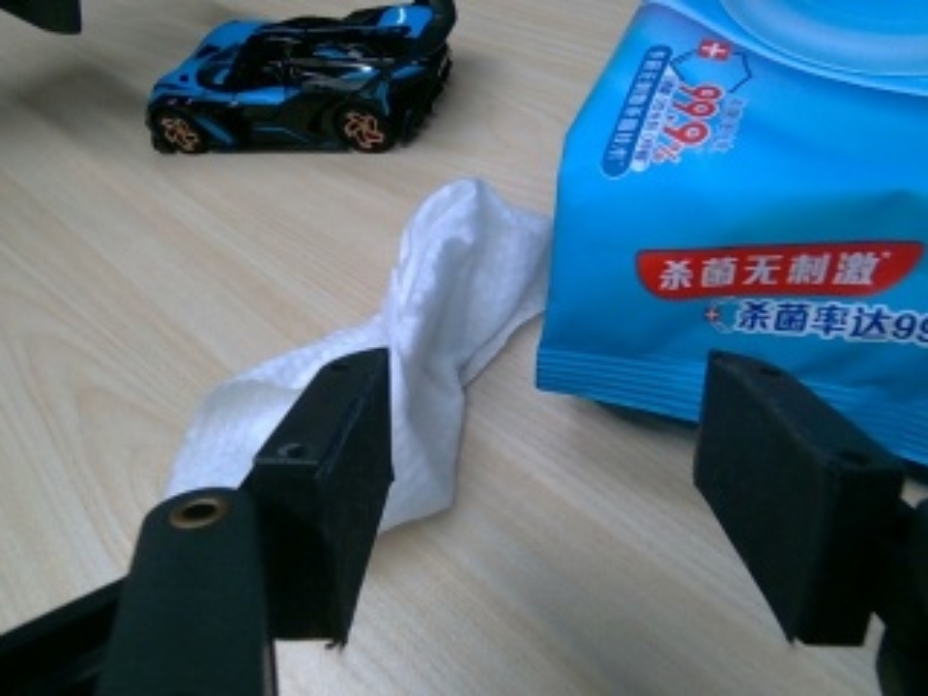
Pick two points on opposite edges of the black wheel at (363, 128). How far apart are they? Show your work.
True span: about 2.1 cm
Edge pixels: (343, 108), (384, 149)
Span in the image = sqrt((384 - 343)^2 + (149 - 108)^2) = 58 px
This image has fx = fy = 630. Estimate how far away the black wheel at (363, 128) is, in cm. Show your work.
Distance = focal length * true span / span in the image = 630 * 2.1 / 58 = 22.8 cm
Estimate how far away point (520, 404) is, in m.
0.172
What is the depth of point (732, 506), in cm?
8.7
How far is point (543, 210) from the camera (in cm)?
21.4
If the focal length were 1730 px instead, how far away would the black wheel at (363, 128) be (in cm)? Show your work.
Distance = focal length * true span / span in the image = 1730 * 2.1 / 58 = 62.6 cm
